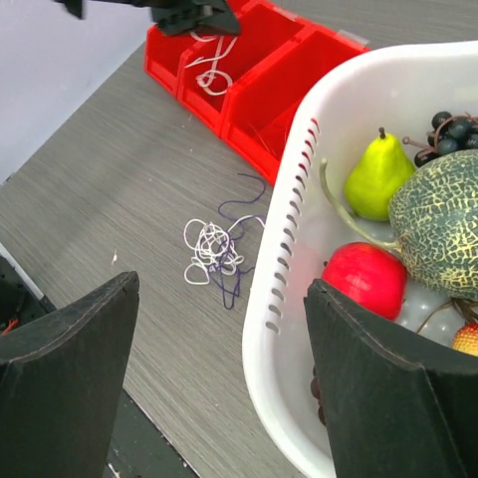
Which gripper side, right or left, should face away from the melon for a sideways push, as the camera sees it? Answer: left
To slide the pear toward the centre of the photo, which side of it should you push on, left or right? Answer: right
If a hand at the photo's centre retreats from the red apple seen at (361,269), does it go left or right? Answer: left
Turn the image a quarter turn counterclockwise. Which of the red apple or the pear would then be further right? Answer: the red apple
If the arm is centered on the red apple and needs to be centered on the melon, does it move left or right in the camera view? Answer: right
Moving the pear away from the photo's centre by pushing: which side is the pusher on, left or right? Answer: left
